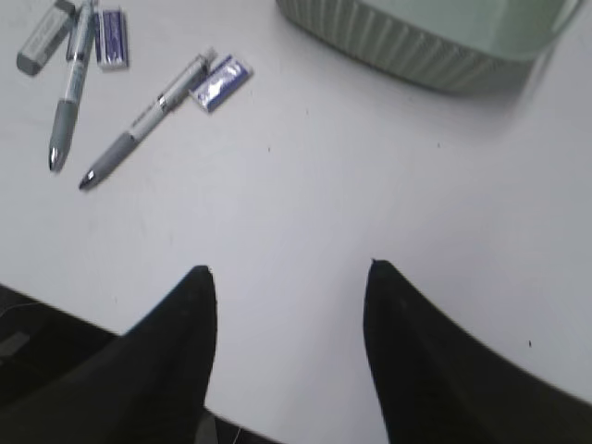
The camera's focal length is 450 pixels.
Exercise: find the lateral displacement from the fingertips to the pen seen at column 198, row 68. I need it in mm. With respect to the gripper tips, the lateral displacement of the pen seen at column 198, row 68 is 66 millimetres to the left.
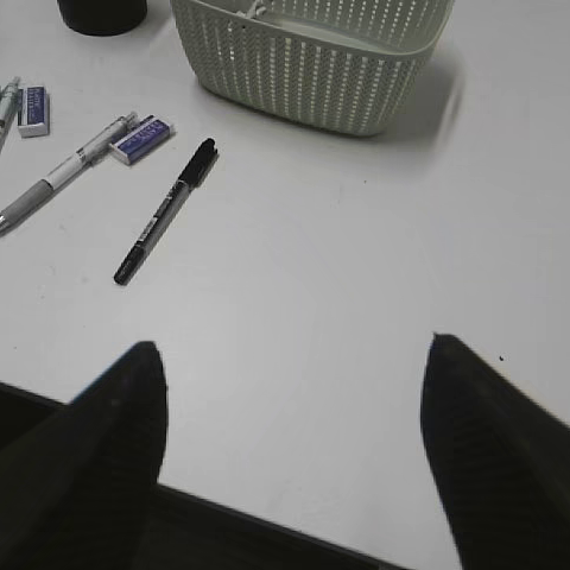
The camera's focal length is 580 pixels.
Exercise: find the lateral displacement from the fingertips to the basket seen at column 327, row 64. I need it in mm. With respect to the gripper tips, the lateral displacement of the basket seen at column 327, row 64 is 26 millimetres to the right.
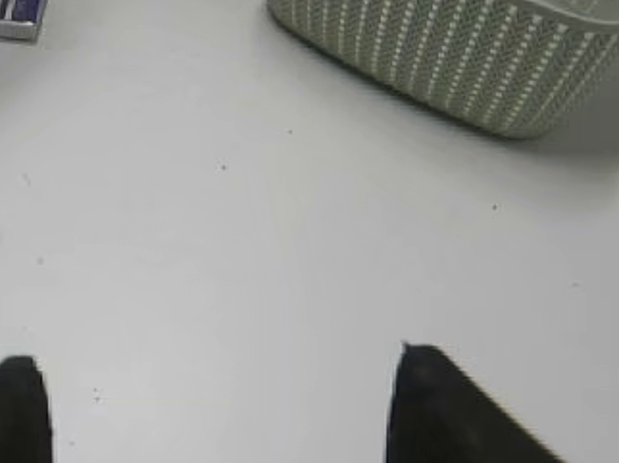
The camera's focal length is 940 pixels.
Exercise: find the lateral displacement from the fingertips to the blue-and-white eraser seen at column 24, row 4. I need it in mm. With respect to the gripper tips, the lateral displacement of the blue-and-white eraser seen at column 24, row 4 is 95 millimetres to the left.
